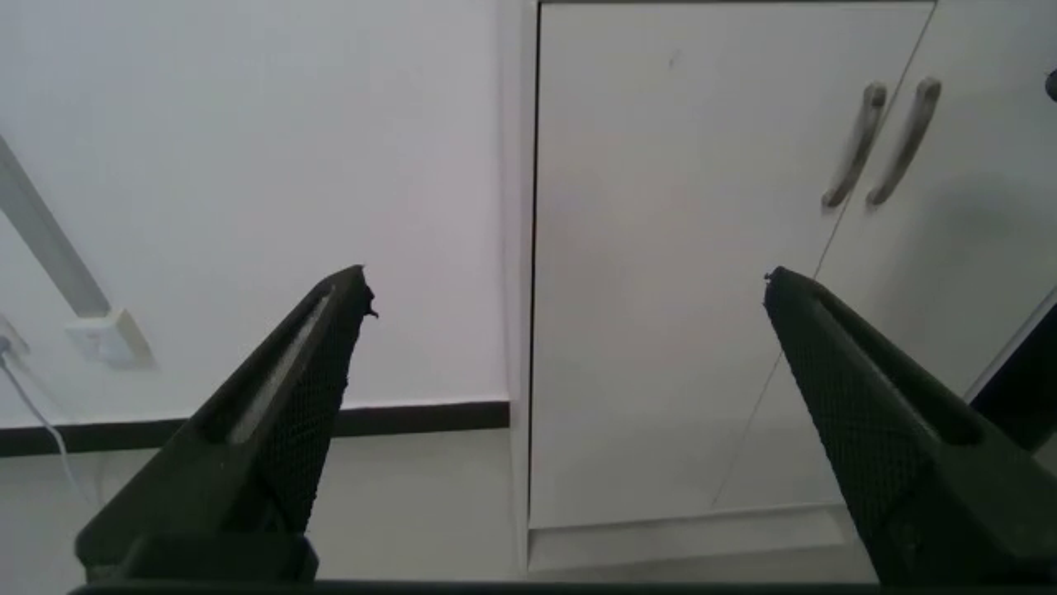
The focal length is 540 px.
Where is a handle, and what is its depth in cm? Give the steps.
Pixel: (876, 96)
Endpoints: (833, 208), (881, 83)
Size in the image = √((881 - 833)² + (208 - 83)²) = 134 px
Real size ≈ 7.7 cm
Depth = focal length · real size / size in the image = 540 · 7.7 / 134 = 31.0 cm
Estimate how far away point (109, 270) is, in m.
0.585
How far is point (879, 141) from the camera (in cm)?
32.7
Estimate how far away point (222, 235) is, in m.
0.574
